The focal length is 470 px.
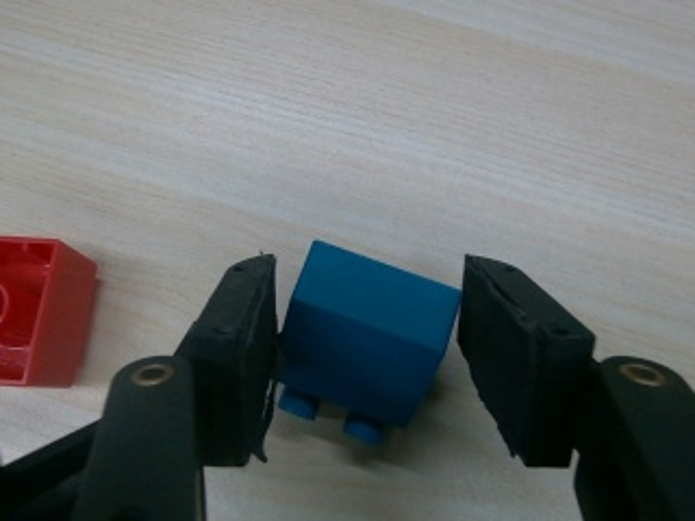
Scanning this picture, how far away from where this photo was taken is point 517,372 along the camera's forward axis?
2.94 inches

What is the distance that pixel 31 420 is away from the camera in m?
0.113

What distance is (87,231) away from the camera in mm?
127

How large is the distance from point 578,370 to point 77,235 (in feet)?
0.408

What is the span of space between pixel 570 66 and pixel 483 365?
11.2cm

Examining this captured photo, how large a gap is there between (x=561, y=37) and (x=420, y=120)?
0.057m

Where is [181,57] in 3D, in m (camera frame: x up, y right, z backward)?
(0.063, -0.052, -0.144)

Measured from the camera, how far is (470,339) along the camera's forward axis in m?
0.093

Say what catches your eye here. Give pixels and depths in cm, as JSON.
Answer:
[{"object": "blue brick", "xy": [363, 326], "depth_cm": 8.7}]

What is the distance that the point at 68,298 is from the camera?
108 millimetres

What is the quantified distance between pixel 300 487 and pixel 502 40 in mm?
145

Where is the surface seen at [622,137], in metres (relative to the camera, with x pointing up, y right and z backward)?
(0.037, 0.082, -0.144)

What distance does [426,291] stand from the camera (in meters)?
0.091

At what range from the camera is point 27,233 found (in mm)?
126

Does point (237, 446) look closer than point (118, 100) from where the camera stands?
Yes

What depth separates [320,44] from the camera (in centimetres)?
14.8

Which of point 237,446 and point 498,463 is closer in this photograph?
point 237,446
